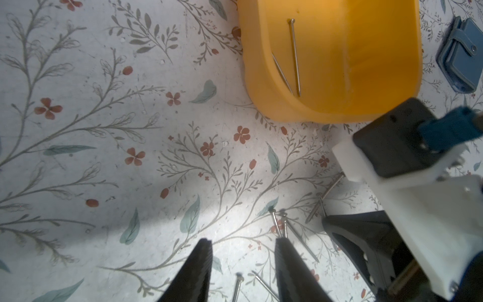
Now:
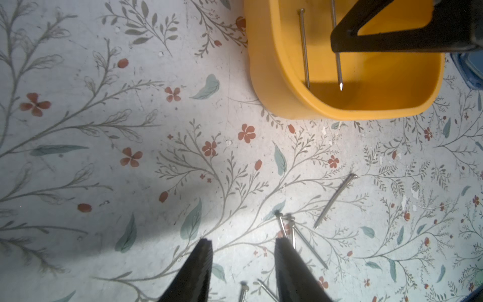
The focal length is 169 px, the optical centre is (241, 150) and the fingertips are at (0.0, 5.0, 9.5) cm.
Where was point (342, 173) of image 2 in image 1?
[333, 172]
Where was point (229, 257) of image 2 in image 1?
[225, 249]
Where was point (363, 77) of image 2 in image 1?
[351, 83]
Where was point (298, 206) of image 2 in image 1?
[291, 203]
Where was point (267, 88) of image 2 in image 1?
[260, 93]
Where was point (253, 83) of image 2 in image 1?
[248, 88]
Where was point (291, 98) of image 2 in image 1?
[283, 102]
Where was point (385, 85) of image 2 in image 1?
[371, 90]
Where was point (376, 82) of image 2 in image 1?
[365, 87]
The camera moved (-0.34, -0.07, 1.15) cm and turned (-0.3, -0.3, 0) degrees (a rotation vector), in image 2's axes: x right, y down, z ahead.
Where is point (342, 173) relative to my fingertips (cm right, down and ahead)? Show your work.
In image 1: (333, 172)
Lens distortion: small
Corrected for the turn = (333, 172) rotated by (0.3, 0.3, 0) degrees = (334, 171)
Disparity in x = 334 - 342 = -8 px, too small to triangulate
Depth: about 19.0 cm
Right of the camera: about 11.4 cm
Down from the camera: about 2.3 cm
Offset = (right, down, depth) - fingertips = (11.4, 2.3, 19.0) - (0.0, 5.0, 9.5) = (11.4, -2.7, 9.5) cm
Would closing now pinch that exact spot? no
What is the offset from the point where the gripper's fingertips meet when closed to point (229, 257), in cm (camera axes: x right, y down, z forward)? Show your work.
In image 1: (225, 249)
Lens distortion: small
Corrected for the turn = (225, 249) rotated by (0.3, 0.3, 0) degrees = (226, 248)
Disparity in y = 248 - 257 = -9 px, too small to triangulate
Depth: about 14.7 cm
Right of the camera: about -1.1 cm
Down from the camera: about 8.6 cm
Offset = (right, down, depth) - fingertips = (-1.1, 8.6, 14.7) - (0.0, 5.0, 9.5) = (-1.1, 3.6, 5.2) cm
Would closing now pinch that exact spot? no
